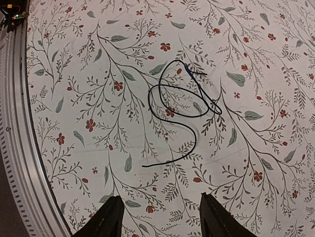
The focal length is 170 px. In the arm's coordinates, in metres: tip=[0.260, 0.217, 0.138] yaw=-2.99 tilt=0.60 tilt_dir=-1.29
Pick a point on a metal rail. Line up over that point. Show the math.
Metal rail: pixel (19, 148)
Going straight down, the gripper lands at: (168, 169)
Gap right in the image ≈ -0.292 m
Gap up in the image ≈ 0.020 m
Image right, in the arm's axes = (cos(yaw), sin(yaw)) = (cos(-2.99), sin(-2.99)) = (-0.989, -0.151)
Image up, in the arm's axes = (-sin(yaw), cos(yaw)) = (0.151, -0.989)
Move = gap right * image right + gap up * image up = -0.292 * (-0.989, -0.151) + 0.020 * (0.151, -0.989) = (0.292, 0.024) m
Goal = tip + move = (0.260, 0.217) + (0.292, 0.024) = (0.552, 0.241) m
Length of the move = sqrt(0.292^2 + 0.024^2) = 0.293 m
Already lined up (within 0.02 m)? 0.293 >= 0.02, so no
